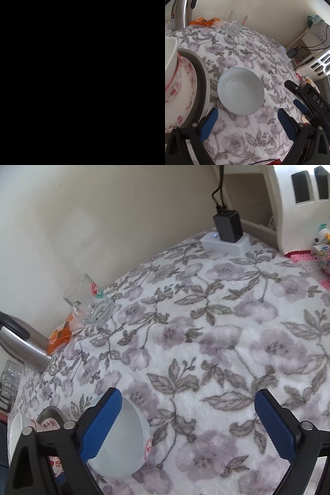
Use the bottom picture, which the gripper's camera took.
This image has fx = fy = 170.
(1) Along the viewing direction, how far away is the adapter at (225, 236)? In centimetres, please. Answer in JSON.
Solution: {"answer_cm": 30.6}
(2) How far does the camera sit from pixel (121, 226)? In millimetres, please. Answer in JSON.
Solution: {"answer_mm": 435}
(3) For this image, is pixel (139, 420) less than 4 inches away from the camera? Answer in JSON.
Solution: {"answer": false}
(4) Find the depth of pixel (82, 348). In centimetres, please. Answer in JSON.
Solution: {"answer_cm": 38.7}
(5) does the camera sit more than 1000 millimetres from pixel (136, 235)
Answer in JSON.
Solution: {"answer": false}
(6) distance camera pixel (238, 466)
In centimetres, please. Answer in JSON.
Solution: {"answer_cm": 13.0}
